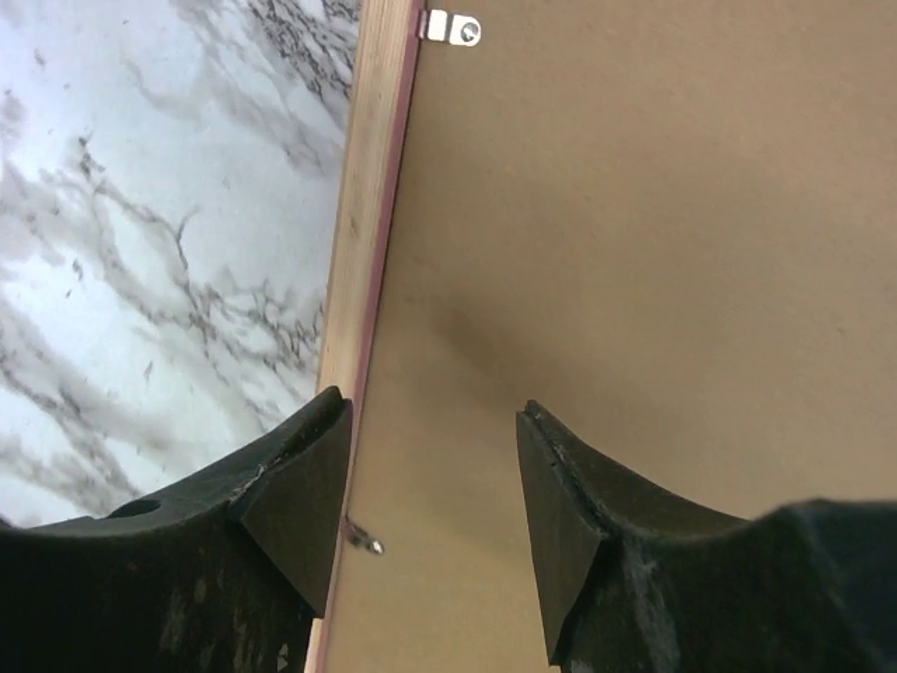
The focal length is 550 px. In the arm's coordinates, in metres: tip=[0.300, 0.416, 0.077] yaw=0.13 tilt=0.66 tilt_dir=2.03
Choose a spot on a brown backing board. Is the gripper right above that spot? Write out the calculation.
Brown backing board: at (642, 239)
Going straight down, the gripper lands at: (470, 362)
Error right in the picture ≈ 0.055 m
Error up in the picture ≈ 0.043 m
Picture right, in the arm's axes = (cos(yaw), sin(yaw)) = (cos(0.13), sin(0.13)) = (0.992, 0.130)
Picture up, in the arm's axes = (-sin(yaw), cos(yaw)) = (-0.130, 0.992)
Move = error right × picture right + error up × picture up = 0.055 × (0.992, 0.130) + 0.043 × (-0.130, 0.992) = (0.049, 0.050) m
Target = tip + move = (0.300, 0.416) + (0.049, 0.050) = (0.349, 0.466) m
Length of the move = √(0.049² + 0.050²) = 0.070 m
Lined up (within 0.02 m)? 0.070 ≥ 0.02, so no
